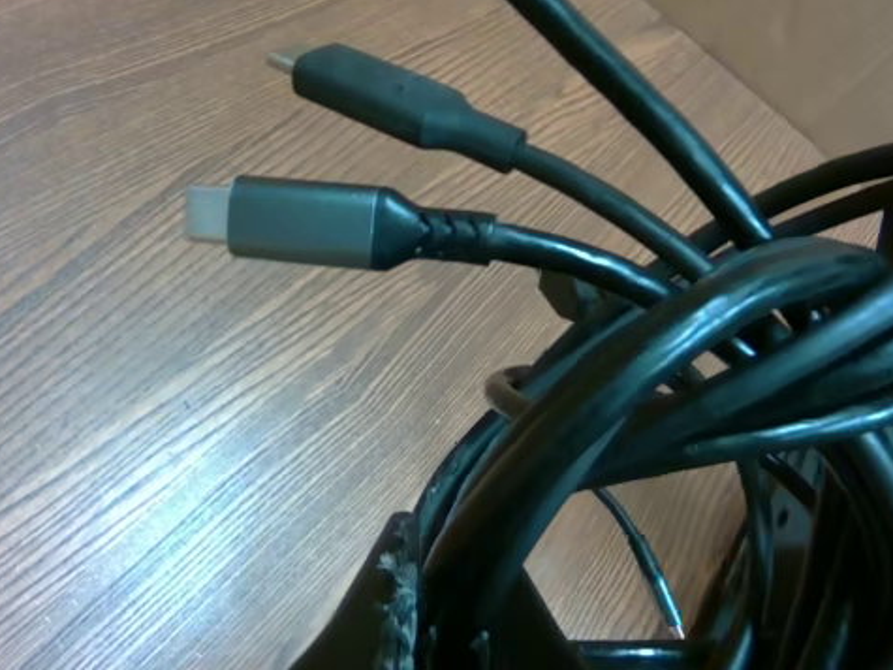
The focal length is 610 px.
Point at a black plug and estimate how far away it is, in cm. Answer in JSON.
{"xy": [382, 91], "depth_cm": 10.0}
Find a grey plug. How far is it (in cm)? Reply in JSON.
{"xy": [279, 215], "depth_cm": 9.1}
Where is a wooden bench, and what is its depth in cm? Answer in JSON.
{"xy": [62, 445], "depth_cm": 34.5}
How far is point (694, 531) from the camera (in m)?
0.457
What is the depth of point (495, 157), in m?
0.104
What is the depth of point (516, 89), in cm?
61.0
